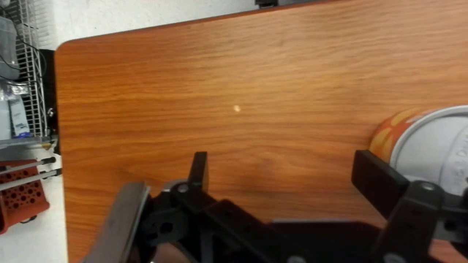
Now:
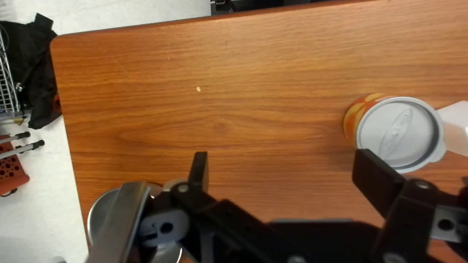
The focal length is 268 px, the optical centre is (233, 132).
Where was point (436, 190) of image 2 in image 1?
on the gripper
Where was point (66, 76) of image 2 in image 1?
[69, 89]
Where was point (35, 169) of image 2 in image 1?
[56, 196]
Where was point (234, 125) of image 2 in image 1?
[287, 163]
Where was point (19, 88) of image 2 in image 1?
[51, 113]
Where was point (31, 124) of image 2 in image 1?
[56, 149]
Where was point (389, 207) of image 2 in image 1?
on the gripper
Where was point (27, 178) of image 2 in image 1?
[48, 205]
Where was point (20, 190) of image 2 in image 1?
[40, 217]
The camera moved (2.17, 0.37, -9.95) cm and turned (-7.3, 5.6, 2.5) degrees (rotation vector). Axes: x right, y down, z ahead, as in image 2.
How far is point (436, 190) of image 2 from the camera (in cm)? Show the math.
In image 1: it moves with the camera, so can't triangulate
Estimated depth ≈ 11.2 cm
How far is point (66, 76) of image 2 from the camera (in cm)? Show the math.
In image 1: (69, 89)
Lens distortion: small
Corrected for the turn = (69, 89) rotated by (7.3, -5.6, -2.5) degrees = (22, 57)
Disparity in x = 22 - 66 = -44 px
Pixels from centre = 22 - 233 = -211 px
Depth = (focal length × move right - pixels from centre × move ahead) / disparity = (268 × 2.17 - (-211) × (-9.95)) / (-44) = (581.56 - 2099.45) / (-44) = -1517.89 / (-44) = 34.5 cm
